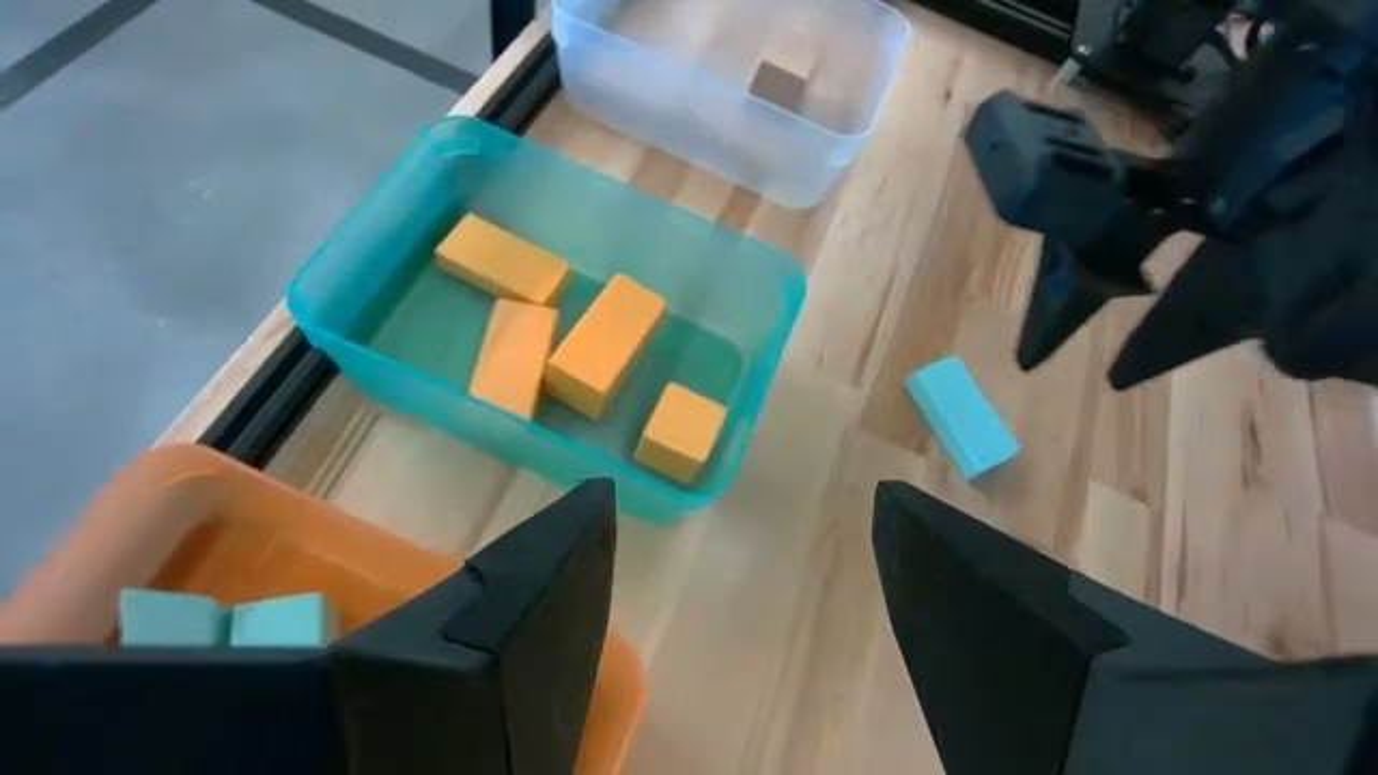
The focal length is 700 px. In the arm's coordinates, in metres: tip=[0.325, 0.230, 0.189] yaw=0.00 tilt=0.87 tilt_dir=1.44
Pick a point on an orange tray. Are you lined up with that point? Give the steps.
Orange tray: at (130, 571)
Going straight down, the gripper lands at: (645, 679)
Offset right in the picture: about -0.185 m
Offset up in the picture: about 0.028 m
Picture right, in the arm's axes = (cos(yaw), sin(yaw)) = (cos(0.00), sin(0.00)) = (1.000, 0.000)
Picture up, in the arm's axes = (-sin(yaw), cos(yaw)) = (0.000, 1.000)
Move = offset right * picture right + offset up * picture up = -0.185 * (1.000, 0.000) + 0.028 * (0.000, 1.000) = (-0.185, 0.028) m
Target = tip + move = (0.325, 0.230) + (-0.185, 0.028) = (0.140, 0.258) m
Distance to move = sqrt((-0.185)^2 + 0.028^2) = 0.187 m
Lined up (within 0.02 m)? 0.187 >= 0.02, so no
